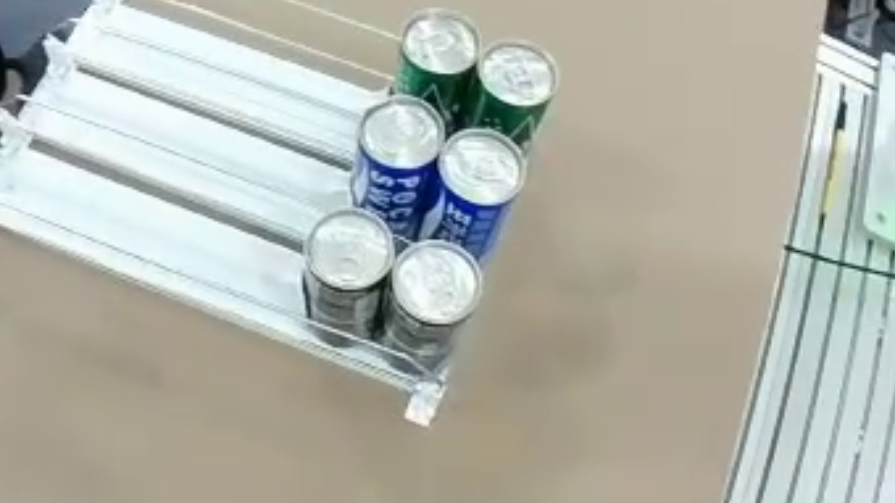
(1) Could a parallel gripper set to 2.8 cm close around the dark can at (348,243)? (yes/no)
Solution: No.
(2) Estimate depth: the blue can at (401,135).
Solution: 56.1 cm from the camera.
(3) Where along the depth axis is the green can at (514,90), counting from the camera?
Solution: About 58.2 cm from the camera.
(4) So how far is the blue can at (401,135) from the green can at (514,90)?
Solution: Somewhere around 8.1 cm.
